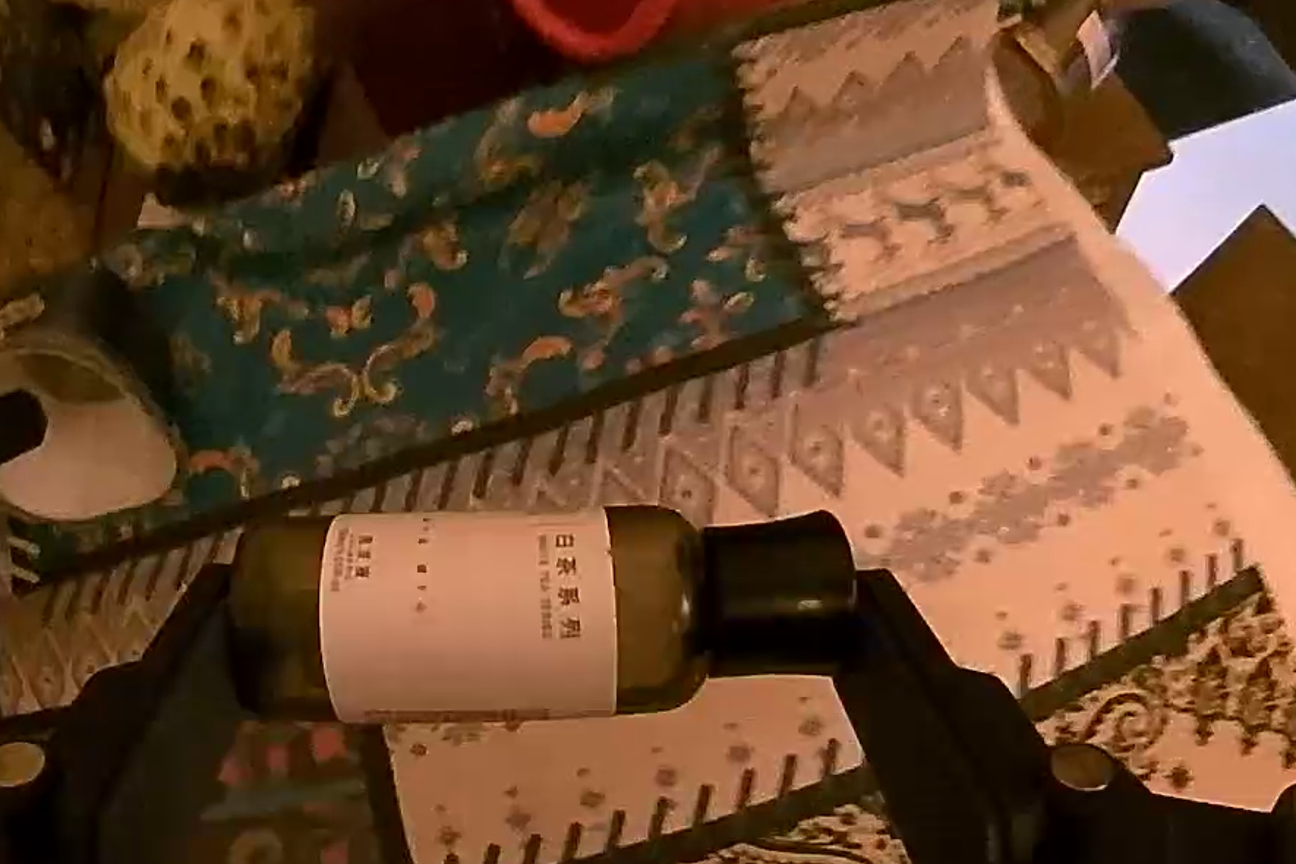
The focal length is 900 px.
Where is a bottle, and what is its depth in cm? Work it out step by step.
Location: (608, 611)
Edges: (540, 515), (545, 717)
Apparent size = √((545 − 540)² + (717 − 515)²) = 202 px
Real size ≈ 2.5 cm
Distance = focal length × real size ÷ apparent size = 900 × 2.5 ÷ 202 = 11.1 cm
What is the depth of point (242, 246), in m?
0.255
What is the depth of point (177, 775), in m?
0.080
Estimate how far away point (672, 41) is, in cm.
22.2
